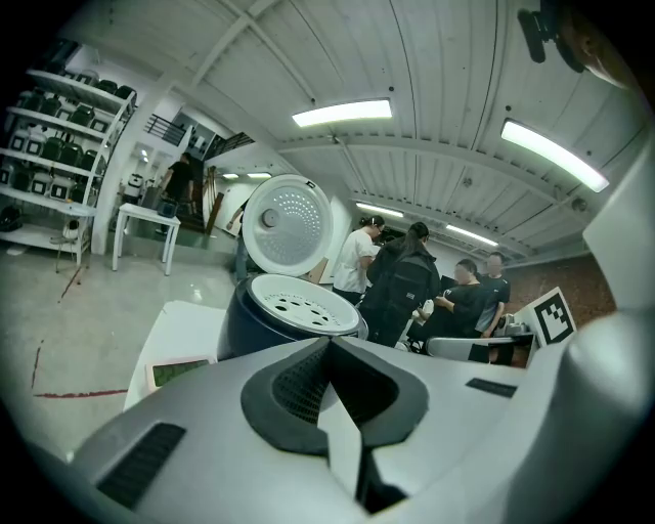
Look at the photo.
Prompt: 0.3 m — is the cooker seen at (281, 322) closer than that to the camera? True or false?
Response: true

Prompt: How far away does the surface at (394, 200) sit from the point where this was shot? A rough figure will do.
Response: It's 3.44 m away.

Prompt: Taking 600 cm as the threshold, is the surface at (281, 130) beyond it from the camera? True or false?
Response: false

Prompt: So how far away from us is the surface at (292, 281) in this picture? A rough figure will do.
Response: The depth is 0.38 m.

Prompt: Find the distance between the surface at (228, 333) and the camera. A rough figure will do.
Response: I'd estimate 0.20 m.

